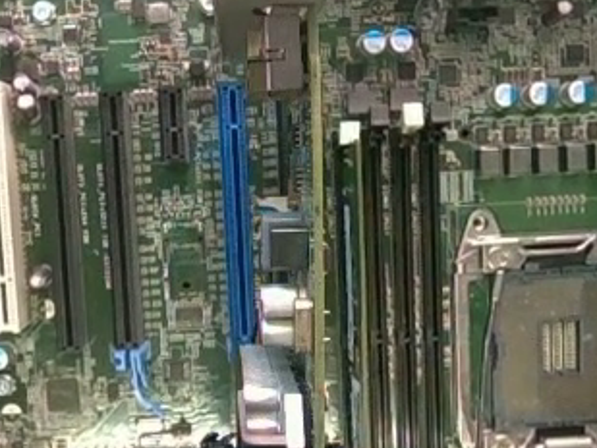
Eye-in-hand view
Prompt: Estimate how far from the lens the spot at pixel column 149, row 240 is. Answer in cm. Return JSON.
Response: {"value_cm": 27.0}

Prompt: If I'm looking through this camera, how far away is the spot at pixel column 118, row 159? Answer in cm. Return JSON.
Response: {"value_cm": 26.5}

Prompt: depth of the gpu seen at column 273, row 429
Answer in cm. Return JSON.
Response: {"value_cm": 13.2}

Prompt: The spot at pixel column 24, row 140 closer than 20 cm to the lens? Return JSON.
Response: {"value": false}

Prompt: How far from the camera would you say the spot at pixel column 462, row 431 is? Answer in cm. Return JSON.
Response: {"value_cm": 28.4}

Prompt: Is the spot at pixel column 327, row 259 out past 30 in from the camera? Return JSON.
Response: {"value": false}

